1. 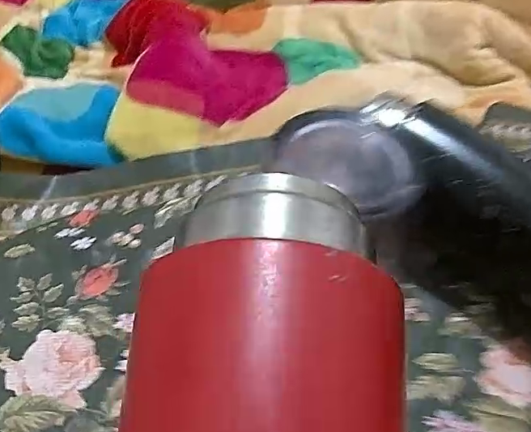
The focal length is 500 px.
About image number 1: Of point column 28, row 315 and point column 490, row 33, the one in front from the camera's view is point column 28, row 315.
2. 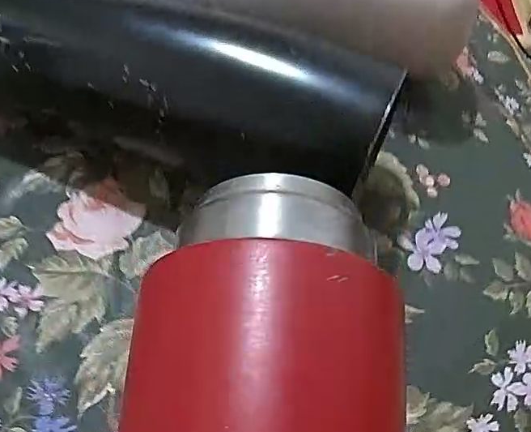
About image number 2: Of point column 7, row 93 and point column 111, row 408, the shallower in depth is point column 111, row 408.
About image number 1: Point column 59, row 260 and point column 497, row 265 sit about 215 mm from each other.
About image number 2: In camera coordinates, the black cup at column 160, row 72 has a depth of 148 mm.
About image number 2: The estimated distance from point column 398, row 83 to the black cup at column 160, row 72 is 71 mm.
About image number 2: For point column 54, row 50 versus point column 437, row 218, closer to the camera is point column 54, row 50.
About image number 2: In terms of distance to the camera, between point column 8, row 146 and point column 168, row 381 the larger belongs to point column 8, row 146.
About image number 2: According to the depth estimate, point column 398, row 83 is 139 mm from the camera.
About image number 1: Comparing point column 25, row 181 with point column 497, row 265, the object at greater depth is point column 25, row 181.
